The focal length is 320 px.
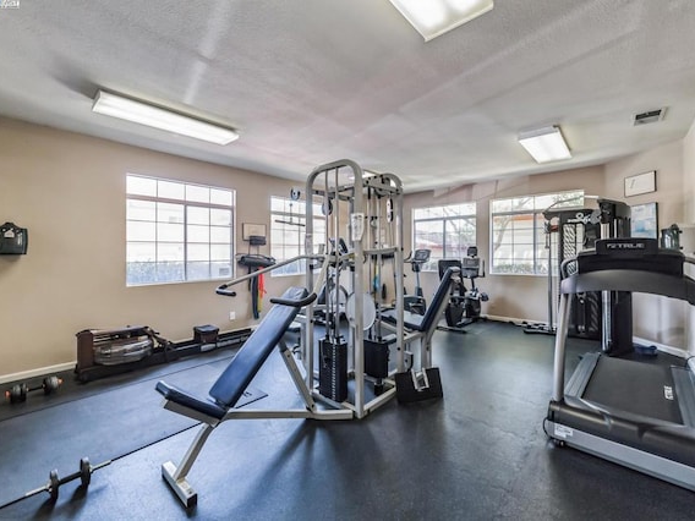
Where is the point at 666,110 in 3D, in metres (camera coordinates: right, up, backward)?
(3.14, 1.48, -2.99)

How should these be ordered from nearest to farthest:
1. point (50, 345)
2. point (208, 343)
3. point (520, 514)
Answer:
point (520, 514) → point (50, 345) → point (208, 343)

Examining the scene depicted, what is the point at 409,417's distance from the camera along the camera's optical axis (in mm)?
2640

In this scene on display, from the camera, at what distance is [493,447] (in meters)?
2.21

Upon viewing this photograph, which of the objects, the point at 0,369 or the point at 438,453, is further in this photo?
the point at 0,369

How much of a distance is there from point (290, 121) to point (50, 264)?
3.11m

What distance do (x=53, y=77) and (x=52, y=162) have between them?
59.2 inches

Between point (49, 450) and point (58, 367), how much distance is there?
1899 millimetres

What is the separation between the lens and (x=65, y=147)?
3.84 metres

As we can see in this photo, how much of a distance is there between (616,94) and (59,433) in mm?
5305

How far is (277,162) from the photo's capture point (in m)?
4.90

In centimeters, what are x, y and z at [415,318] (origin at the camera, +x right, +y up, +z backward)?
(77, -65, -355)

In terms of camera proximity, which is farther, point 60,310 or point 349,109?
point 60,310

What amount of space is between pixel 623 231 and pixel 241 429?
5.19m

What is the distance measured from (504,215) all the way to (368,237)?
12.9ft

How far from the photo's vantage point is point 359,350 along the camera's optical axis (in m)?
2.62

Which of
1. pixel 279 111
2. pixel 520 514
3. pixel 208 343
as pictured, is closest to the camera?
pixel 520 514

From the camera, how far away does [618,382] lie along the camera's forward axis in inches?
104

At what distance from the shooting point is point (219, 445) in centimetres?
236

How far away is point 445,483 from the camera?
187 centimetres

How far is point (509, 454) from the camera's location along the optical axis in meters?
2.12

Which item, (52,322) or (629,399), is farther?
(52,322)

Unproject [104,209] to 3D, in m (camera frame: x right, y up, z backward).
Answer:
(-2.96, 0.62, -4.11)
